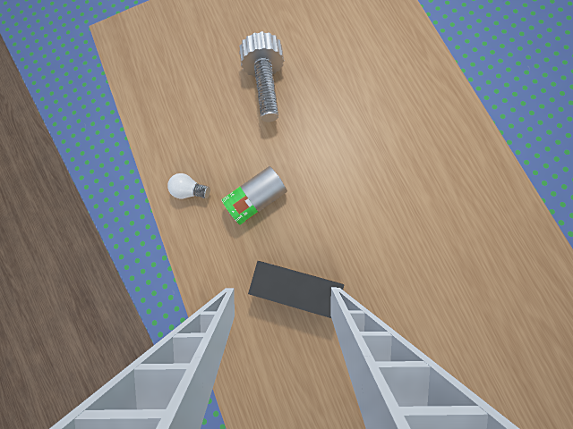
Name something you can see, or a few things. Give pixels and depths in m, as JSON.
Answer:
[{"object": "bolt", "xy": [262, 61], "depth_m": 0.333}, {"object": "block", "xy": [293, 288], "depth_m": 0.287}, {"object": "battery", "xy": [254, 195], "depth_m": 0.308}, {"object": "bulb", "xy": [186, 187], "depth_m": 0.324}]

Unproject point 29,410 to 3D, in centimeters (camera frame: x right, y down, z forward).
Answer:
(-92.2, 70.6, 111.5)

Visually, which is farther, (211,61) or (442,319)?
(211,61)

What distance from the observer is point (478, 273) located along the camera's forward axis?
309 millimetres

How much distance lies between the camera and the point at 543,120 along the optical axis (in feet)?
1.09

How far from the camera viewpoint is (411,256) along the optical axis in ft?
1.04

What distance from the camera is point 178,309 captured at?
12.82 inches

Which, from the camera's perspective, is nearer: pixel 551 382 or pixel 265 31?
pixel 551 382

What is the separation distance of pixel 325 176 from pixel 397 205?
0.08 meters

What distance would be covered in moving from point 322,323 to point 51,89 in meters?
0.43

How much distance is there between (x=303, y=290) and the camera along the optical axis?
0.29 metres

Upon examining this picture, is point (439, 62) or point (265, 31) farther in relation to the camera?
point (265, 31)

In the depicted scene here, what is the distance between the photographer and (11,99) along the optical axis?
1363mm

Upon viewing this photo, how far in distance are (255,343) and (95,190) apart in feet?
0.82

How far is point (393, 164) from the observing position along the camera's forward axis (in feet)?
1.10

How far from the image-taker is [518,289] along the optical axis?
0.30 m

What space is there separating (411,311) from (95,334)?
1.23 m

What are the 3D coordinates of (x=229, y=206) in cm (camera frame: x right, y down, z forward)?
(-5.6, -0.8, 30.7)
